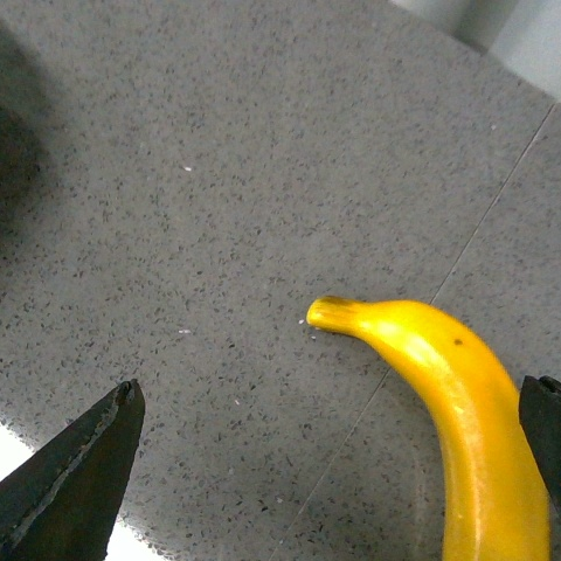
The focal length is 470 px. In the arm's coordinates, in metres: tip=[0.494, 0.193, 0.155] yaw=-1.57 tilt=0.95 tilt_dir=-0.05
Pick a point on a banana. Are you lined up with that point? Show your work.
Banana: at (455, 399)
Going straight down, the gripper lands at: (275, 447)
Gap right in the image ≈ 0.076 m
Gap up in the image ≈ 0.018 m
Image right, in the arm's axes = (cos(yaw), sin(yaw)) = (cos(-1.57), sin(-1.57)) = (0.001, -1.000)
Image up, in the arm's axes = (-sin(yaw), cos(yaw)) = (1.000, 0.001)
Move = gap right × image right + gap up × image up = 0.076 × (0.001, -1.000) + 0.018 × (1.000, 0.001) = (0.018, -0.076) m
New position = tip + move = (0.494, 0.193) + (0.018, -0.076) = (0.512, 0.117) m
Distance to move = √(0.018² + (-0.076)²) = 0.078 m
Lined up (within 0.02 m)? 0.078 ≥ 0.02, so no
